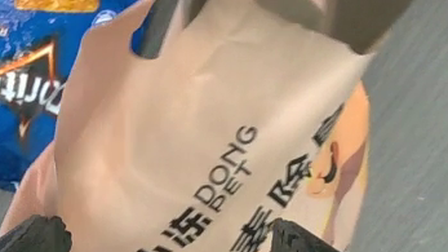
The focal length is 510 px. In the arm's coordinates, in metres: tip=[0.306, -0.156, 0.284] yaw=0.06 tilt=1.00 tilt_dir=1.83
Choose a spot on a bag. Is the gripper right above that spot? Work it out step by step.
Bag: at (183, 149)
Spot straight below the gripper: (193, 225)
Offset right in the image ≈ 0.001 m
Offset up in the image ≈ 0.026 m
Image right, in the arm's axes = (cos(yaw), sin(yaw)) = (cos(0.06), sin(0.06)) = (0.998, 0.060)
Image up, in the arm's axes = (-sin(yaw), cos(yaw)) = (-0.060, 0.998)
Move = offset right * image right + offset up * image up = 0.001 * (0.998, 0.060) + 0.026 * (-0.060, 0.998) = (-0.001, 0.026) m
Target = tip + move = (0.306, -0.156) + (-0.001, 0.026) = (0.305, -0.130) m
Distance to move = sqrt((-0.001)^2 + 0.026^2) = 0.026 m
Lined up (within 0.02 m)? 0.026 >= 0.02, so no
